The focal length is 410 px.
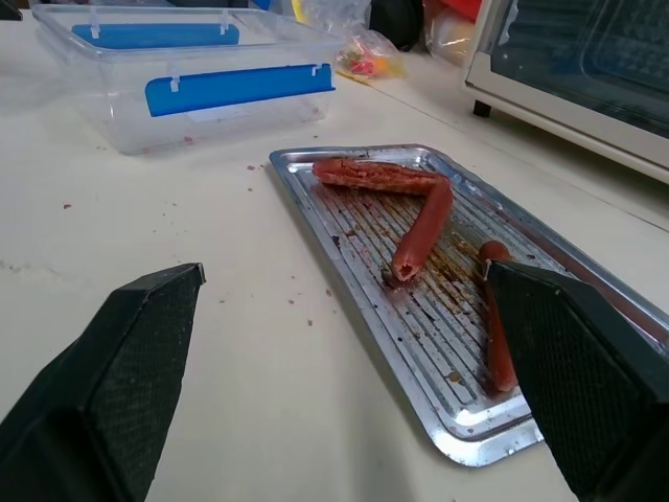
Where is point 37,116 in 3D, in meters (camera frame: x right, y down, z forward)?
(-0.212, -0.097, 0.297)

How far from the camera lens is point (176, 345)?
0.085 meters

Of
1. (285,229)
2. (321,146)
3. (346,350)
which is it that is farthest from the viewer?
(321,146)

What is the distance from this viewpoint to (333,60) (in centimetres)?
32.9

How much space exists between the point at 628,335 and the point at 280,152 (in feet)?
0.829

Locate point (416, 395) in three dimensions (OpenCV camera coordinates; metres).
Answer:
(0.032, 0.053, 0.150)

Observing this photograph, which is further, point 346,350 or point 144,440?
point 346,350

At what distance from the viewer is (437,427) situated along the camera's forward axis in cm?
14.2

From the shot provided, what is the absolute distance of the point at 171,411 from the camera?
0.269 ft

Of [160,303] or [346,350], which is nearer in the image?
[160,303]

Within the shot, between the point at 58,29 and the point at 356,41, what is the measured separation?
0.365m

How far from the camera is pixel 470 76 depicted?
0.421 metres

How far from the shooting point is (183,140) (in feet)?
0.973

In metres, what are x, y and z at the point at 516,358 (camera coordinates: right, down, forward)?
(0.040, 0.023, 0.088)

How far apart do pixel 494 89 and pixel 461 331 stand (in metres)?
0.311

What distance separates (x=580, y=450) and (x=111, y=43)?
0.379m

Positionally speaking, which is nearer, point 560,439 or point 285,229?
point 560,439

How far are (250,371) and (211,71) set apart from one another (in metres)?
0.198

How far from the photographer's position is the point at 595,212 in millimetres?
304

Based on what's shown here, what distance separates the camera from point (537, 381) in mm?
79

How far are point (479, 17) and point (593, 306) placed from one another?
0.422 metres

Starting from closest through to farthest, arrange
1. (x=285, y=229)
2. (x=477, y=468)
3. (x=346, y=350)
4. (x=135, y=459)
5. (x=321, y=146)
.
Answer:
(x=135, y=459) < (x=477, y=468) < (x=346, y=350) < (x=285, y=229) < (x=321, y=146)

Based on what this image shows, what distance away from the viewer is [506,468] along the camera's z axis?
136mm
